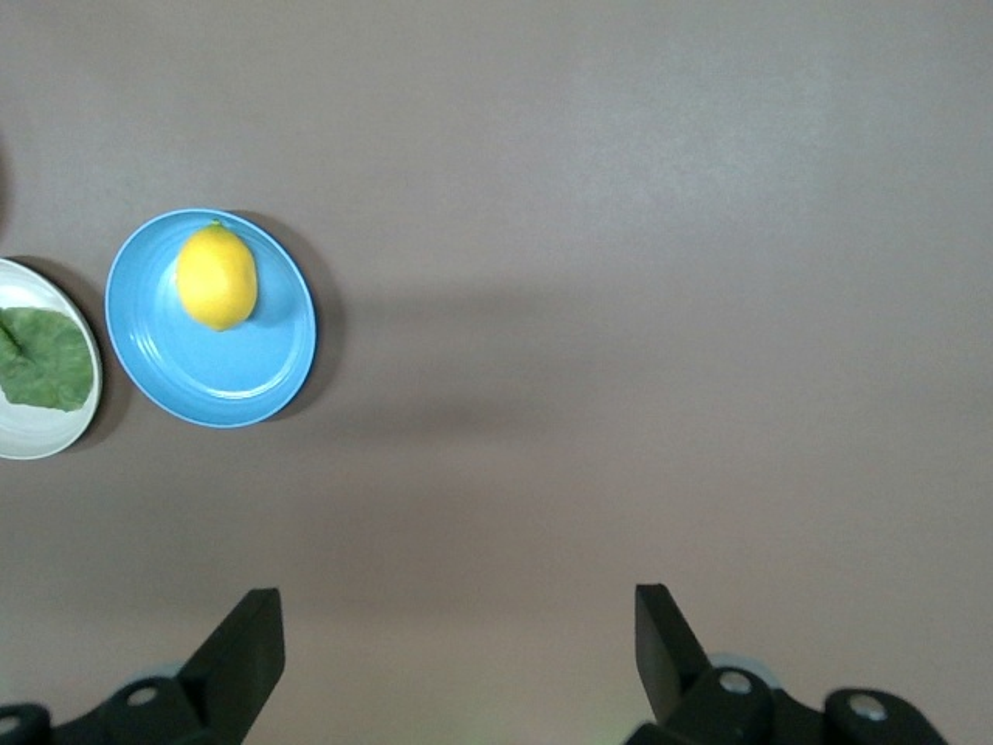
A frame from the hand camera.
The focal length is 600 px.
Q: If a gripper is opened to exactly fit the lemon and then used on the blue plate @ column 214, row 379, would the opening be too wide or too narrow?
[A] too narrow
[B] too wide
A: A
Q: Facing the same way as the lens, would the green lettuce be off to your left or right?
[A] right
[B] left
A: B
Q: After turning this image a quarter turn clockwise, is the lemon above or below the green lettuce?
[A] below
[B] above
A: A
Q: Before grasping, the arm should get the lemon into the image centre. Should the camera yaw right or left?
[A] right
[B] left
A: B
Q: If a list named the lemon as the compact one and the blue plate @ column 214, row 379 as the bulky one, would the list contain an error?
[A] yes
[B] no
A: B
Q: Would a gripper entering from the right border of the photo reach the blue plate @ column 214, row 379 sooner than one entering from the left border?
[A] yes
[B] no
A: B
